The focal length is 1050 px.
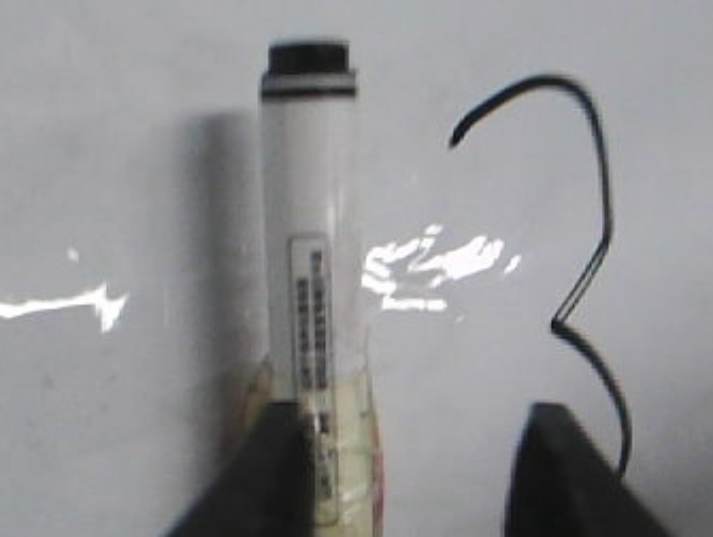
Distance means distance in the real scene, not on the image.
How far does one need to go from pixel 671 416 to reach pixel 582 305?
0.040m

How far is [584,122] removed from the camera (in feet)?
0.700

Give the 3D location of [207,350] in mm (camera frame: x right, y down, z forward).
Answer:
(-24, 13, 173)

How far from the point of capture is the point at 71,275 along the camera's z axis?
160 millimetres

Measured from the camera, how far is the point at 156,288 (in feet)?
0.548

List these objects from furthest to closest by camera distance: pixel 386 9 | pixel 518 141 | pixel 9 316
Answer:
pixel 518 141, pixel 386 9, pixel 9 316

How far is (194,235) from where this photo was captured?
0.557 feet

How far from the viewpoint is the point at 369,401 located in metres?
0.172

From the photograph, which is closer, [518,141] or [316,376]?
[316,376]

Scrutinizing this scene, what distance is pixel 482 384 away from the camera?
0.206 metres

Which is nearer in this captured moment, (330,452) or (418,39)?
(330,452)

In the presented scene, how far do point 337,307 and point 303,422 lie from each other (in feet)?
0.173

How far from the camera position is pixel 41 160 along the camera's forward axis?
0.156 meters

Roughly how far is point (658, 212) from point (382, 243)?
0.074 meters

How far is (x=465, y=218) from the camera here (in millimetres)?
199

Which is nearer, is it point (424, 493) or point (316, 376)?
point (316, 376)

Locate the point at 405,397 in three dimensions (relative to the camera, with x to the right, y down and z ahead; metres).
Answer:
(0.009, 0.024, 0.196)

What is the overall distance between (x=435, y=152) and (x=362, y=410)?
0.053 m

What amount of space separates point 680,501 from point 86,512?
0.139 m

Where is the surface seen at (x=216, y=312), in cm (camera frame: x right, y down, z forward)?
(-2.3, 0.7, 17.3)

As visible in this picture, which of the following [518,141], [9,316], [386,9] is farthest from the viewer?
[518,141]

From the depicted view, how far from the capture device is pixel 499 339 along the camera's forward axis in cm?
20.7

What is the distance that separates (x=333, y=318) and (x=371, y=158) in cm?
3.9
